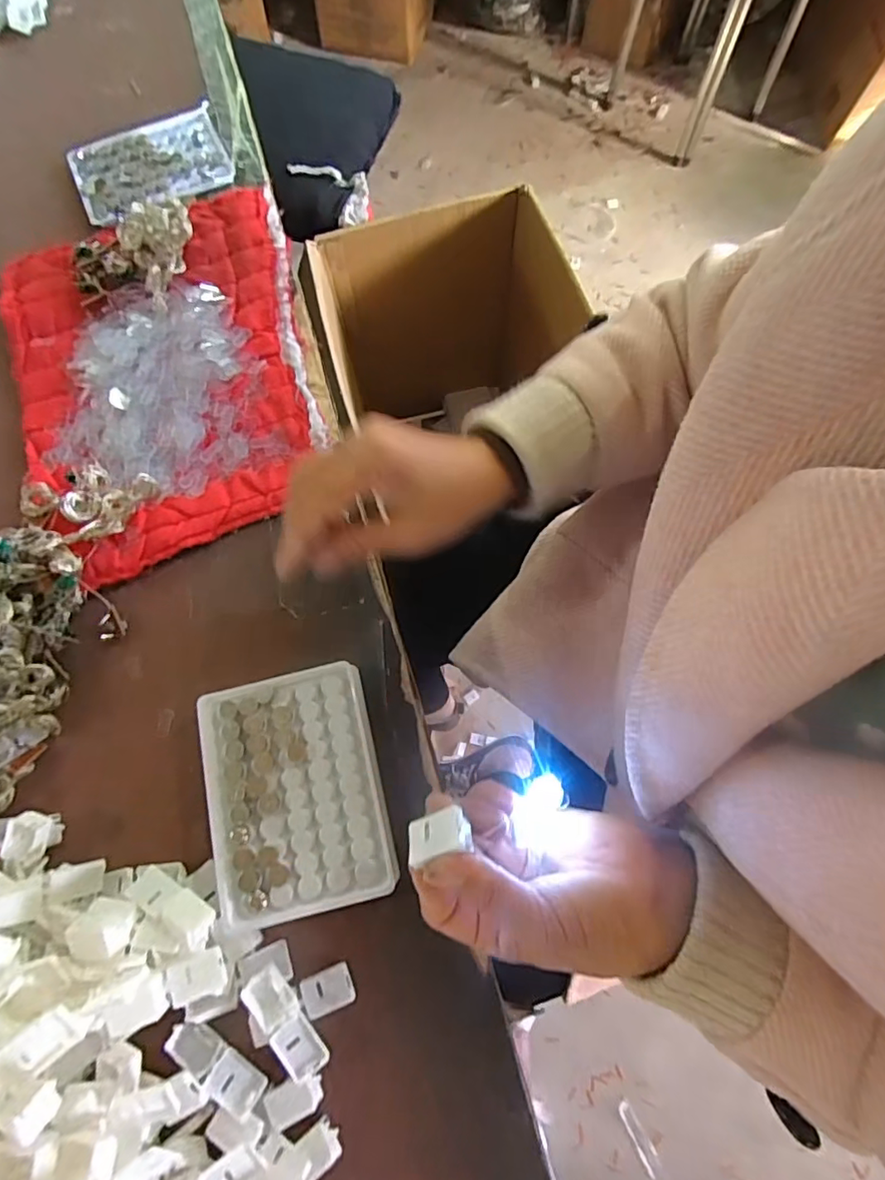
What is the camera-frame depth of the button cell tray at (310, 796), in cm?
32.7
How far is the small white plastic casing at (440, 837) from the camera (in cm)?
24.4
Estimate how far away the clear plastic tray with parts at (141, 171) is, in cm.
48.8
